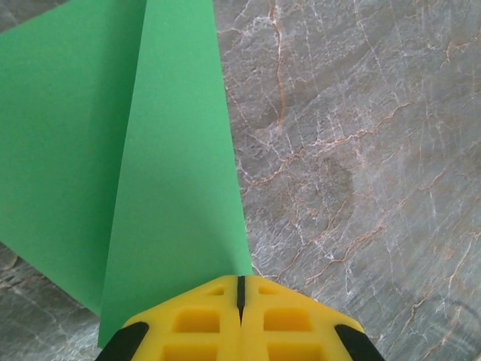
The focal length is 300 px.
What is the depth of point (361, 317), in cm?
16.8
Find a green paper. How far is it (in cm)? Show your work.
Location: (179, 231)
Endpoints: (122, 167), (237, 183)
Apparent span = sqrt((237 - 122)^2 + (183 - 167)^2) = 116 px
True span ≈ 3.0 cm
Depth = focal length * true span / apparent span = 300 * 3.0 / 116 = 7.8 cm
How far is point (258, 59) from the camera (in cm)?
9.6
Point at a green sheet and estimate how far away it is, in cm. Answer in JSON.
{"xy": [69, 68], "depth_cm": 6.6}
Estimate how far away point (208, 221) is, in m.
0.081
